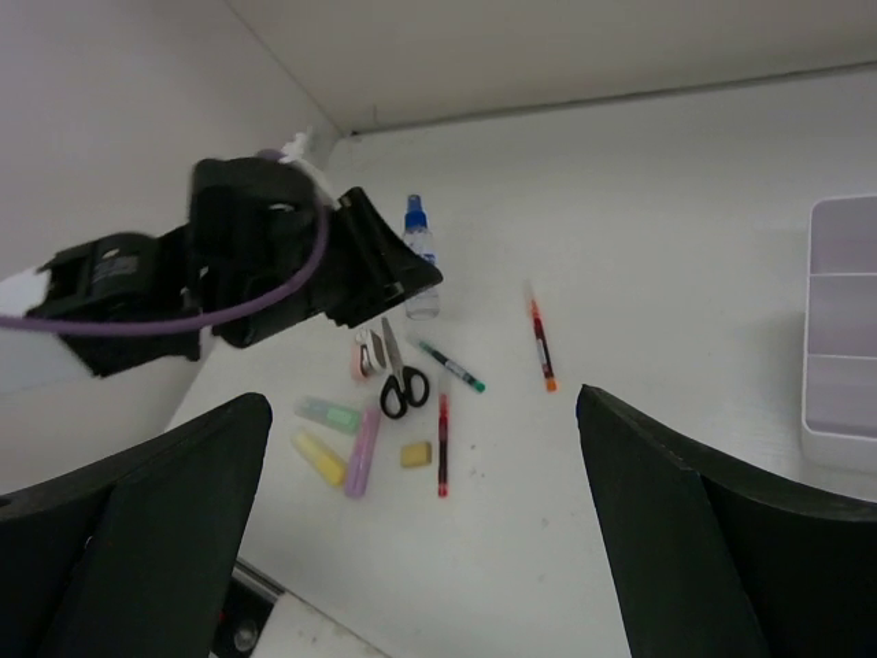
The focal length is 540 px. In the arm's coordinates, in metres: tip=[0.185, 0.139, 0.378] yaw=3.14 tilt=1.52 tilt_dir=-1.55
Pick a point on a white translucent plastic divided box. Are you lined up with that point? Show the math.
White translucent plastic divided box: at (839, 437)
Where the gripper would land if lowered straight down: (664, 609)
Offset right in the image ≈ 0.142 m
Offset up in the image ≈ 0.077 m
Image right, in the arm's axes = (cos(yaw), sin(yaw)) = (cos(3.14), sin(3.14)) = (-1.000, 0.002)
Image up, in the arm's axes = (-sin(yaw), cos(yaw)) = (-0.002, -1.000)
Move = offset right × image right + offset up × image up = 0.142 × (-1.000, 0.002) + 0.077 × (-0.002, -1.000) = (-0.142, -0.077) m
Goal = tip + move = (0.185, 0.139) + (-0.142, -0.077) = (0.043, 0.062) m
Length of the move = √((-0.142)² + (-0.077)²) = 0.162 m
Lined up (within 0.02 m)? 0.162 ≥ 0.02, so no
